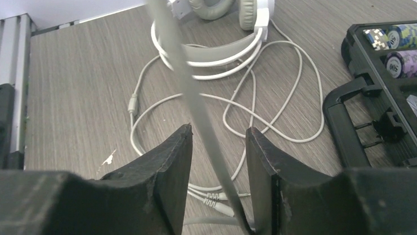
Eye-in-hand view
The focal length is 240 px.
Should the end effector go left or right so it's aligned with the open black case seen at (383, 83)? Right
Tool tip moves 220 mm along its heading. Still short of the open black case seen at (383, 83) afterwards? Nope
